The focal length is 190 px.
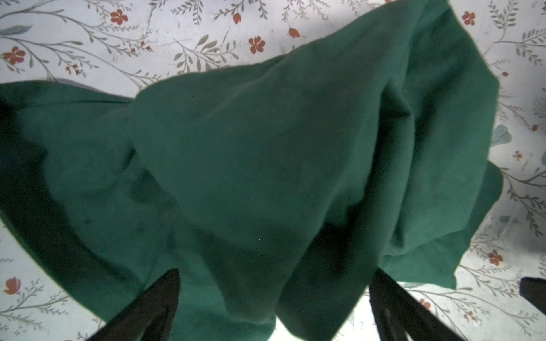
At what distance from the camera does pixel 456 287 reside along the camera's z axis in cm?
17.9

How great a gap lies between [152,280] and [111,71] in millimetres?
173

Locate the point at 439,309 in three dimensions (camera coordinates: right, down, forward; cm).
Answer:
(15.2, 11.9, 17.5)

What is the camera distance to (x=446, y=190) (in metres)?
0.127

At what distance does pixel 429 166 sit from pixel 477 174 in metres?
0.031

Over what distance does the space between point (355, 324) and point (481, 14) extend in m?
0.330

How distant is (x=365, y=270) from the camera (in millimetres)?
92

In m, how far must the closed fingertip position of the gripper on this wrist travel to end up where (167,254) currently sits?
0.104

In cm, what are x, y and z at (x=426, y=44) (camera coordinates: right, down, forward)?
(11.5, -8.8, 14.3)

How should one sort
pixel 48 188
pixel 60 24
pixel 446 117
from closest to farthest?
pixel 446 117
pixel 48 188
pixel 60 24

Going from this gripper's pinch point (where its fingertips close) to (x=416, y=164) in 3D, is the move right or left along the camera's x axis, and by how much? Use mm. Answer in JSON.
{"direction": "right", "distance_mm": 99}

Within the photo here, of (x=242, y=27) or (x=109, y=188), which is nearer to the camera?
(x=109, y=188)

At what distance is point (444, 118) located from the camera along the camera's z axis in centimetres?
12.8

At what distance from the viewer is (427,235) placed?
5.16 inches

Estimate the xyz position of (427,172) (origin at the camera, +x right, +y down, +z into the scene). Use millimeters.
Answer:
(104, 1, 129)

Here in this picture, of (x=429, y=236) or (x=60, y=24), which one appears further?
(x=60, y=24)

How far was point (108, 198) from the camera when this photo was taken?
151mm

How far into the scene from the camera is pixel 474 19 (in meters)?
0.210

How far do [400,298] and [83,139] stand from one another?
8.69 inches

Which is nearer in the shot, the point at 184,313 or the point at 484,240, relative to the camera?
the point at 184,313

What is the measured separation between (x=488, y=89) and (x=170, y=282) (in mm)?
211

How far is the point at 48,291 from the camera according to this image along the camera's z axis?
0.150 metres

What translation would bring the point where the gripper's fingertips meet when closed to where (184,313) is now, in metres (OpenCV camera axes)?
(-0.070, 0.056, 0.059)

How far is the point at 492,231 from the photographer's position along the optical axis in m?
0.187

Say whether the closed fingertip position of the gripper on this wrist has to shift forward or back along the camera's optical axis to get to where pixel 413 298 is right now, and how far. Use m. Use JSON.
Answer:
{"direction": "back", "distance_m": 0.022}

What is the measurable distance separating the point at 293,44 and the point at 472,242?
0.821 feet

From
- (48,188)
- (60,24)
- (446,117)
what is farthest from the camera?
(60,24)
